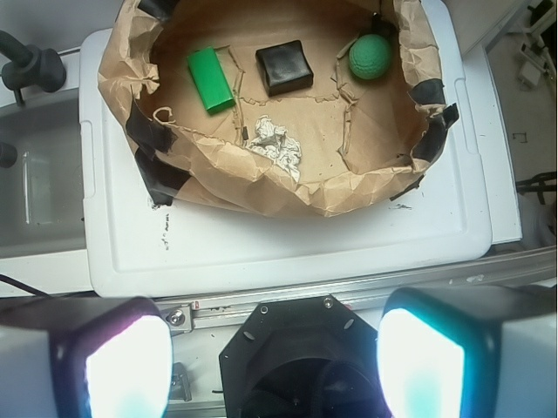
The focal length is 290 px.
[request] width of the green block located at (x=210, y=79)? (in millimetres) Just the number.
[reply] 31
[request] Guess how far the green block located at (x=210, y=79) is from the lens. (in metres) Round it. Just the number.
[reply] 0.29
